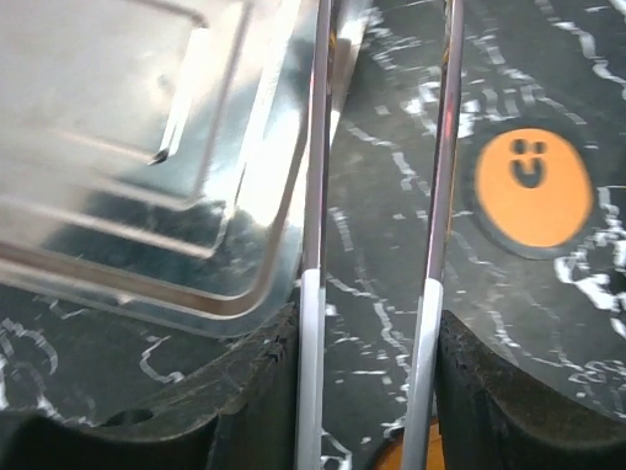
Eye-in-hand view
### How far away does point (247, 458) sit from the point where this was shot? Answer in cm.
Close to 7.7 cm.

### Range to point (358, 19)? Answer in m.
The depth is 0.305 m.

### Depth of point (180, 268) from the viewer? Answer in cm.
That's 31.7 cm.

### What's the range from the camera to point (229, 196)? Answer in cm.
About 31.6 cm.

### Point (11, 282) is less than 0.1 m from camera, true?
no

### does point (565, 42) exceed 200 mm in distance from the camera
yes

